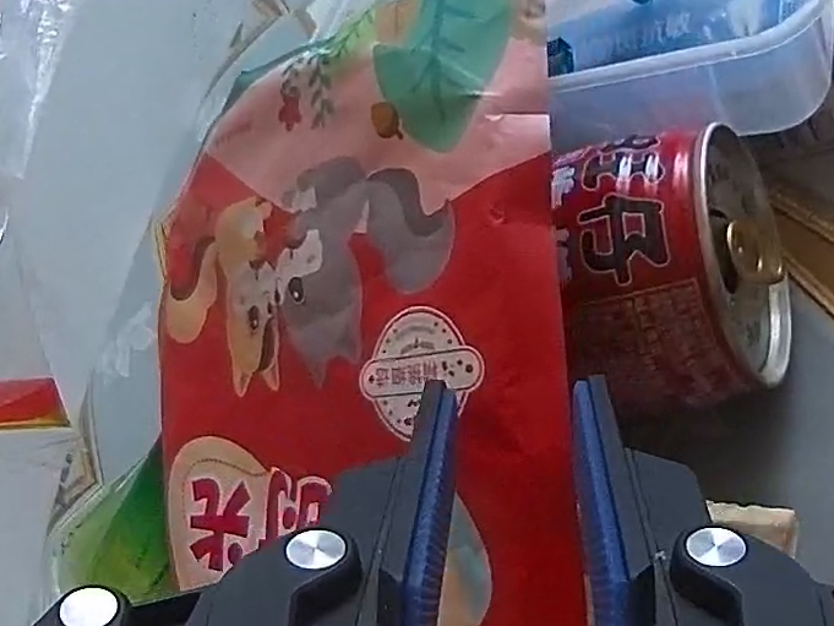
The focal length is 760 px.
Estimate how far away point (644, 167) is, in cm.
14.8
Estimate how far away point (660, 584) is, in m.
0.07
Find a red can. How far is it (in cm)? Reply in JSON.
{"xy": [669, 249], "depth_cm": 13.9}
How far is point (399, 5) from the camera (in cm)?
16.3
